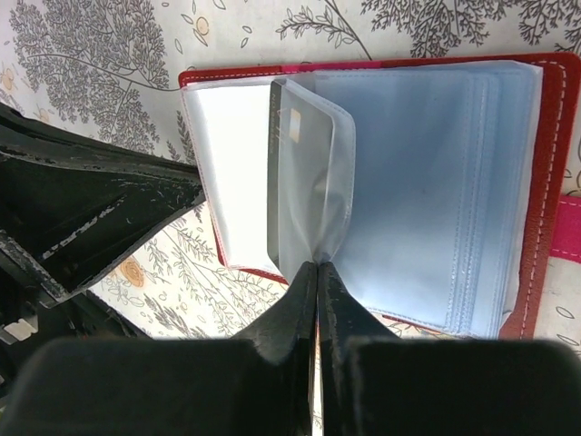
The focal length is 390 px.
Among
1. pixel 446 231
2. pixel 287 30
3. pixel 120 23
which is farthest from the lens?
pixel 120 23

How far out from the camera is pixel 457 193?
121mm

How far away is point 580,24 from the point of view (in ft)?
0.33

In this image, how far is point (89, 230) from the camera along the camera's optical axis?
17.2 centimetres

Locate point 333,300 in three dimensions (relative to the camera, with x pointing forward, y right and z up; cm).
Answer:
(10.1, 1.1, -2.1)

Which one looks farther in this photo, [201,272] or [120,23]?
[201,272]

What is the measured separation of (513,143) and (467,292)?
52 millimetres

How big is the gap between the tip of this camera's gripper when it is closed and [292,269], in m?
0.02

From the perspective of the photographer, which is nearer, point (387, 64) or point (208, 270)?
point (387, 64)

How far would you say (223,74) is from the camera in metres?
0.18

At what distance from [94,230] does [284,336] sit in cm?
12.7

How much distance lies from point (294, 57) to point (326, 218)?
66mm

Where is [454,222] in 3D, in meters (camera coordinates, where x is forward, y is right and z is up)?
(0.124, 0.054, -0.002)

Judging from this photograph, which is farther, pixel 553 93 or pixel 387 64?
pixel 387 64

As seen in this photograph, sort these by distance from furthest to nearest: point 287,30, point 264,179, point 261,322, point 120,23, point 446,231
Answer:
point 120,23 > point 264,179 > point 287,30 > point 446,231 > point 261,322

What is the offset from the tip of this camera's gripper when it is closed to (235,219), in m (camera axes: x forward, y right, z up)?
(0.046, -0.037, 0.019)

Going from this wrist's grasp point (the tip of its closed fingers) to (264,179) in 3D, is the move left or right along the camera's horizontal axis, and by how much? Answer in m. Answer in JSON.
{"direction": "left", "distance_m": 0.022}

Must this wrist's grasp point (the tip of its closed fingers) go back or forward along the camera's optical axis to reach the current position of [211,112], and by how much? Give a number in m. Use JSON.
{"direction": "forward", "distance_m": 0.026}

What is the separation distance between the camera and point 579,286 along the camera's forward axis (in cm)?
12.2

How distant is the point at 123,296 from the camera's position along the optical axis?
0.33 meters

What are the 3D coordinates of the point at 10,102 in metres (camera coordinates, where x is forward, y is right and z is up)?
(0.316, -0.214, 0.089)

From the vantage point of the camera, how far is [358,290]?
6.11 inches

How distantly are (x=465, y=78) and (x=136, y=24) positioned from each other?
0.546 feet

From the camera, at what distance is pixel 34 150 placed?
0.486ft

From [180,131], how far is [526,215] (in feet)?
0.55

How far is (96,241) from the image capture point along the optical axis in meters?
0.18

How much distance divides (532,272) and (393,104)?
0.07 m
